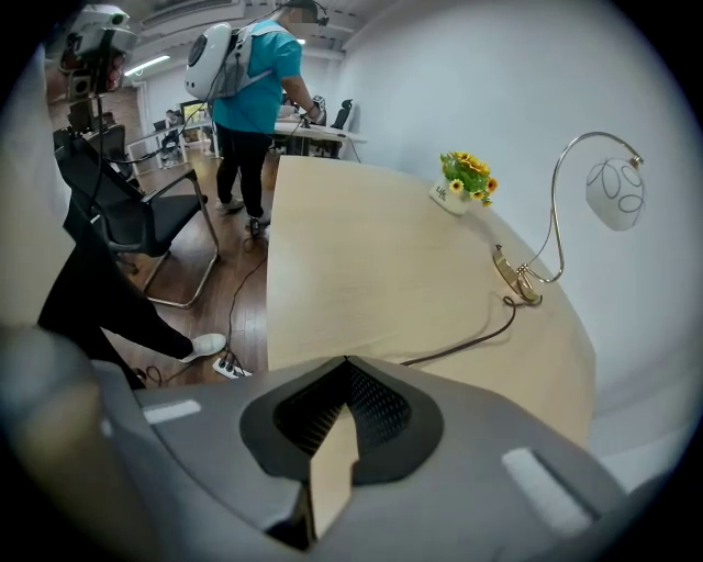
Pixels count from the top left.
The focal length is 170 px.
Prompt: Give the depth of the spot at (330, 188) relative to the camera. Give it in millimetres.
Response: 309 millimeters.

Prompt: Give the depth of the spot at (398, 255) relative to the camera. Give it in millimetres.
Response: 221 millimeters.

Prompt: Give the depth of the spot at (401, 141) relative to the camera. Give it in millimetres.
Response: 1198 millimeters.

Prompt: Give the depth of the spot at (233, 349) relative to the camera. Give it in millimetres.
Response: 676 millimeters.

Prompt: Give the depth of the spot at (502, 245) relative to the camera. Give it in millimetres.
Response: 378 millimeters.

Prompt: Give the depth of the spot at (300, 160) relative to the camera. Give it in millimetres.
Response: 398 millimeters.

